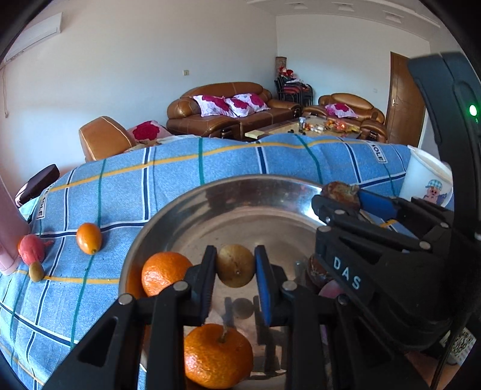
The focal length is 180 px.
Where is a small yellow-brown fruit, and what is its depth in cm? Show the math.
Pixel: (235, 265)
Edge pixels: (235, 243), (235, 288)
Size in the image = 288 - 243 = 45 px
Physical size ≈ 2.7 cm
Distance = focal length * physical size / size in the image = 180 * 2.7 / 45 = 10.8 cm
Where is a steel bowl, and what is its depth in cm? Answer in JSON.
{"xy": [168, 222], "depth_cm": 17.8}
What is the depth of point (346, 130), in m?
1.567
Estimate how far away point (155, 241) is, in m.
0.162
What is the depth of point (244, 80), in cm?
290.5
